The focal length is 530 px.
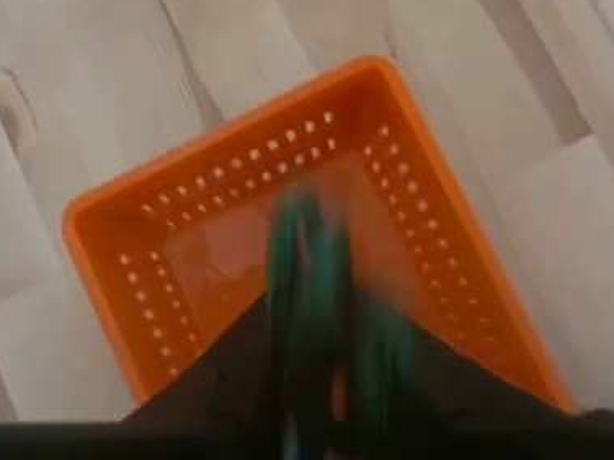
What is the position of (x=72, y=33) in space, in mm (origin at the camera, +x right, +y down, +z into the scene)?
(-110, -92, 239)

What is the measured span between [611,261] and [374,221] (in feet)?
0.331

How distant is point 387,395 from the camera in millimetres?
79

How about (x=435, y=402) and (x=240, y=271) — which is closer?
(x=435, y=402)

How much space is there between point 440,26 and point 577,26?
58 mm

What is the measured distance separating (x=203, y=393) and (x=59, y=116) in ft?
0.704

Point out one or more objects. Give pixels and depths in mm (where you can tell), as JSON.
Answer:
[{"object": "orange basket", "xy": [222, 252], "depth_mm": 223}, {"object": "green cable", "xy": [301, 278]}]

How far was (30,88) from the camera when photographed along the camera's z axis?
23.8 cm

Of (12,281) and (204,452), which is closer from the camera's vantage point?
(204,452)

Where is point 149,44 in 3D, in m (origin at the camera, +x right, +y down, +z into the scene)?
(-0.073, -0.085, 0.238)

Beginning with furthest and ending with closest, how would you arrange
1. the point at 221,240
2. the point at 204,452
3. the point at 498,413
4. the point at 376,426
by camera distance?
the point at 221,240 → the point at 376,426 → the point at 498,413 → the point at 204,452

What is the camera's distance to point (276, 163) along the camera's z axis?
0.653 ft

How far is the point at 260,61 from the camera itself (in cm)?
23.7

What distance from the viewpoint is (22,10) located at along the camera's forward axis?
0.787ft

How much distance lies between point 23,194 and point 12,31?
79mm

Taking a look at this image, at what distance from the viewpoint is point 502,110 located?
0.235 meters

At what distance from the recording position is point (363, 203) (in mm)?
224

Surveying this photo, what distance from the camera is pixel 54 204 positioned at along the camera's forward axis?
0.772 feet
